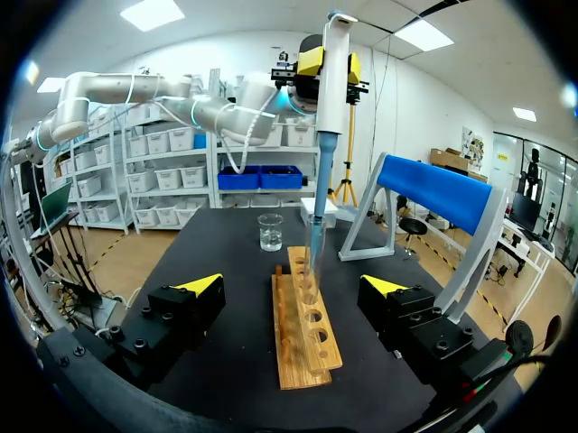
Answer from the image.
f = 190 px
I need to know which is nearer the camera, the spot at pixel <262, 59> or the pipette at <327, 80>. The pipette at <327, 80> is in front.
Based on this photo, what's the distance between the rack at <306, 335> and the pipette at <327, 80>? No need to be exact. About 10 inches.
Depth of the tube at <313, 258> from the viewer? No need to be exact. 8 inches.
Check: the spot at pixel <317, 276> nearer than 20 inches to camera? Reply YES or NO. YES
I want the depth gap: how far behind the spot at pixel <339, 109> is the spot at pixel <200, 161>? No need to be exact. Depth difference is 78 inches.
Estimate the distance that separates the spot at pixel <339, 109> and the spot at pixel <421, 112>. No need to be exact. My estimate is 132 inches.
